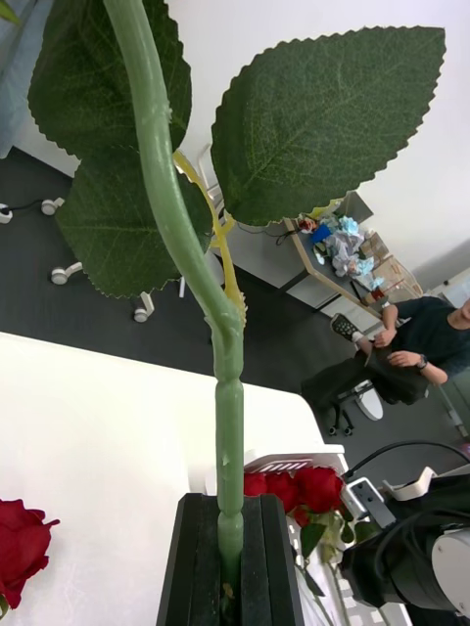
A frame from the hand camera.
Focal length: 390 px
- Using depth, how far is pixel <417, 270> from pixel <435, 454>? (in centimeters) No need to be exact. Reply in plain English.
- Measured point to point, pixel <417, 270> and pixel <435, 454> are 203 centimetres apart.
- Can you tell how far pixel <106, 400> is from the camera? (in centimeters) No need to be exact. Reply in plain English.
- The picture puts pixel <106, 400> at a depth of 55 centimetres.
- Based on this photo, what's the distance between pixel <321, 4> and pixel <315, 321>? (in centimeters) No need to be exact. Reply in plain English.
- A straight line from pixel <321, 4> to pixel <315, 321> would be 247 centimetres long.
